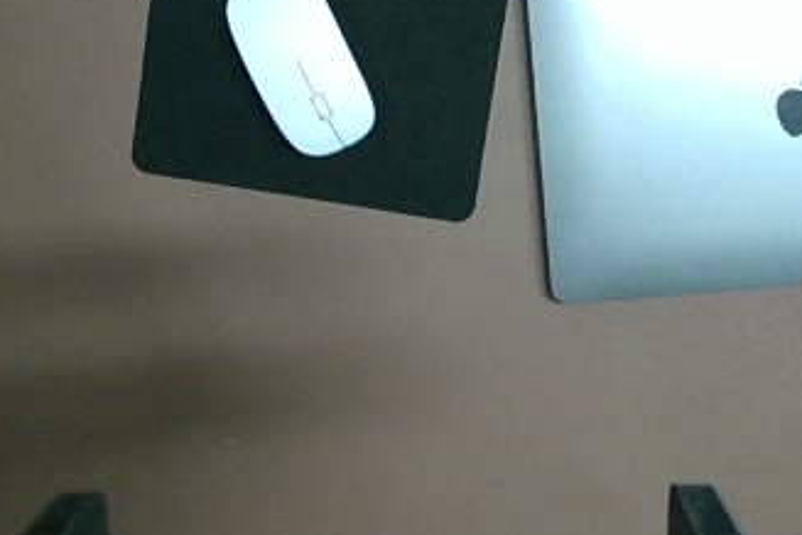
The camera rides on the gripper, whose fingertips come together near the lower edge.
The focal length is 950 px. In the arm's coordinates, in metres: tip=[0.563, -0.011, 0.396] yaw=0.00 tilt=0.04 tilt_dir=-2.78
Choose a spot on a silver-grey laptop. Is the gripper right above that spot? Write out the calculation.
Silver-grey laptop: pixel (798, 101)
Where the gripper would land: (462, 186)
Offset right in the image ≈ 0.195 m
Offset up in the image ≈ 0.046 m
Image right, in the arm's axes = (cos(yaw), sin(yaw)) = (cos(0.00), sin(0.00)) = (1.000, 0.000)
Image up, in the arm's axes = (-sin(yaw), cos(yaw)) = (0.000, 1.000)
Move = offset right × image right + offset up × image up = 0.195 × (1.000, 0.000) + 0.046 × (0.000, 1.000) = (0.195, 0.046) m
Target = tip + move = (0.563, -0.011) + (0.195, 0.046) = (0.758, 0.035) m
Length of the move = √(0.195² + 0.046²) = 0.200 m
Lined up (within 0.02 m)? 0.200 ≥ 0.02, so no
